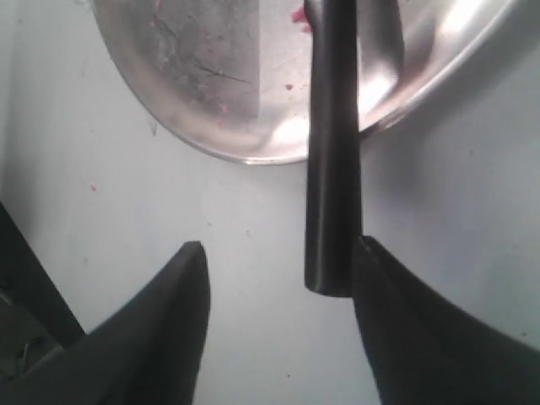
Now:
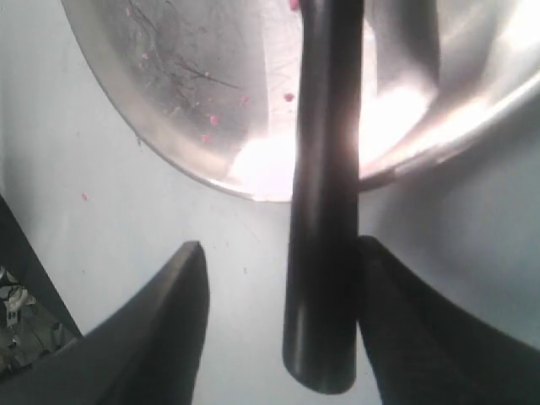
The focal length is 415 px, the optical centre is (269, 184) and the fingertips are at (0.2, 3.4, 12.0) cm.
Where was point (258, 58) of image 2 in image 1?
[265, 59]
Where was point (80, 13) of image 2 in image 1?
[111, 25]
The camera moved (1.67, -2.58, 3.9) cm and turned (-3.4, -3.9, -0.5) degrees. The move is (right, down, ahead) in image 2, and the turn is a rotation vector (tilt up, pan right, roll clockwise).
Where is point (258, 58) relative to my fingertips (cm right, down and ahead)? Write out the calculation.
Same point in image 1: (265, 59)
Lens distortion: small
With the camera's turn undone = (265, 59) rotated by (3.4, 3.9, 0.5) degrees = (295, 31)
Shift in x = 295 - 258 = 37 px
Pixels from centre = 295 - 269 = 26 px
Depth = (focal length * move right - pixels from centre * move ahead) / shift = (415 * 1.67 - 26 * 3.9) / 37 = (693.05 - 101.4) / 37 = 591.65 / 37 = 16.0 cm
Right of the camera = (x - centre x) * depth / focal length = (258 - 269) * 16.0 / 415 = -0.4 cm
Down from the camera = (y - centre y) * depth / focal length = (58 - 184) * 16.0 / 415 = -4.9 cm
Offset = (right, down, depth) - fingertips = (-0.4, -4.9, 16.0) - (0.2, 3.4, 12.0) = (-0.6, -8.3, 4.0) cm
If I closed now, would that point be between the fingertips? no
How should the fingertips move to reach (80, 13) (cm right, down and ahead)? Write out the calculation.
Same point in image 1: (111, 25)
Lens distortion: small
With the camera's turn undone = (111, 25) rotated by (3.4, 3.9, 0.5) degrees = (141, -1)
Shift in x = 141 - 80 = 61 px
Pixels from centre = 141 - 269 = -128 px
Depth = (focal length * move right - pixels from centre * move ahead) / shift = (415 * 1.67 - (-128) * 3.9) / 61 = (693.05 - (-499.2)) / 61 = 1192.25 / 61 = 19.5 cm
Right of the camera ≈ -8.7 cm
Down from the camera ≈ -7.9 cm
Offset = (right, down, depth) - fingertips = (-8.7, -7.9, 19.5) - (0.2, 3.4, 12.0) = (-8.9, -11.3, 7.5) cm
If I closed now, would that point be between the fingertips? no
